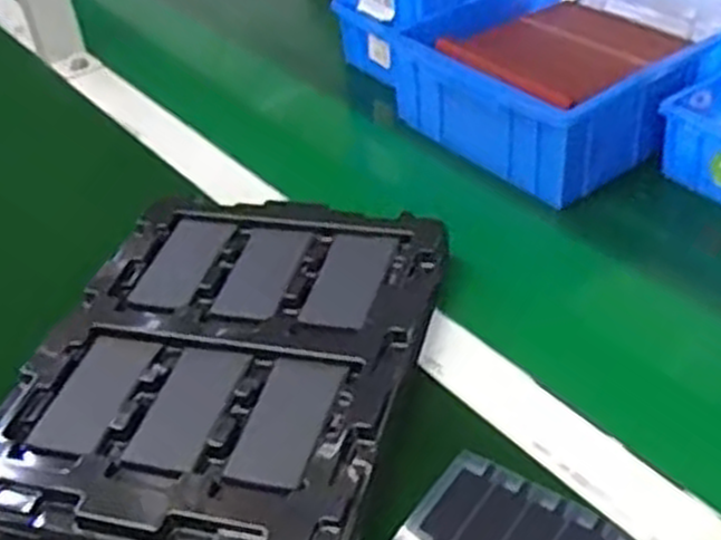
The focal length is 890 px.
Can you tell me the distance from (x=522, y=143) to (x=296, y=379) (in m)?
0.271

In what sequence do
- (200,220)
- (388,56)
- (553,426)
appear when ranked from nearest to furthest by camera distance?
(553,426), (200,220), (388,56)

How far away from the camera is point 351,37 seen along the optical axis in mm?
847

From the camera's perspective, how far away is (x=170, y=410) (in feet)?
1.640

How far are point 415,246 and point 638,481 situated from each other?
0.671ft

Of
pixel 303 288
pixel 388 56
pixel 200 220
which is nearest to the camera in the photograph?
pixel 303 288

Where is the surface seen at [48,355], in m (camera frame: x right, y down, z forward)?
(-0.189, 0.052, 0.539)

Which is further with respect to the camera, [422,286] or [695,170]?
[695,170]

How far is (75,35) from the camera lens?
3.120ft

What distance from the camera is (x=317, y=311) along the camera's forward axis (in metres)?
0.553

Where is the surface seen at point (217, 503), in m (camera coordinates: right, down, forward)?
(-0.072, 0.117, 0.446)

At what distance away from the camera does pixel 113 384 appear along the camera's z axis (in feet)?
1.713

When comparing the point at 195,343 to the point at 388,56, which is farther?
the point at 388,56

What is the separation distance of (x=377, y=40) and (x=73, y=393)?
46.8 cm

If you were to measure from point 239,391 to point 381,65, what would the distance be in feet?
1.483

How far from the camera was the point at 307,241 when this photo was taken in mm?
605

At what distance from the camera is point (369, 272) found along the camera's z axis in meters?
0.569

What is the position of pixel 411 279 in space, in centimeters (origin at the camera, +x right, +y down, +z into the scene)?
(3.2, 0.6, 57.1)

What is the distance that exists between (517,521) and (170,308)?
0.821 ft

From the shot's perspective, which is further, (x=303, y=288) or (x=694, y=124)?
(x=694, y=124)

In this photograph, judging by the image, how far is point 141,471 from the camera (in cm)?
46.3

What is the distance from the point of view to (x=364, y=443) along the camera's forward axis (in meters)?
0.474

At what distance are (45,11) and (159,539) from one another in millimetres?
644
